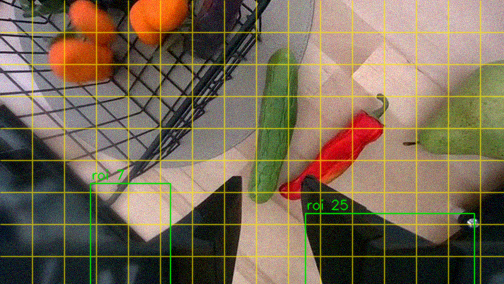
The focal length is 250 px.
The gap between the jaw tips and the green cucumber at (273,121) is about 5.8 inches.
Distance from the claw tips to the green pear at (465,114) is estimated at 7.4 inches.
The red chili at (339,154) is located 6.1 inches from the end effector's fingertips.
